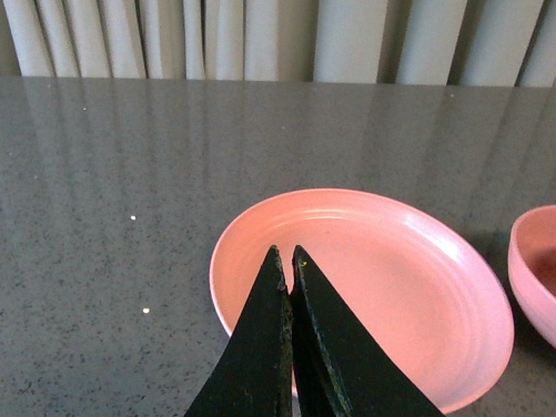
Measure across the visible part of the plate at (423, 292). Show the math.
Actual size: about 19.3 cm
Edges: (222, 234), (512, 340)
Size in the image = sqrt((512 - 222)^2 + (340 - 234)^2) = 309 px
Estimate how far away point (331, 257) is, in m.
0.345
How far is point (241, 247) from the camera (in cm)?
33.5
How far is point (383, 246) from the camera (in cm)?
35.4
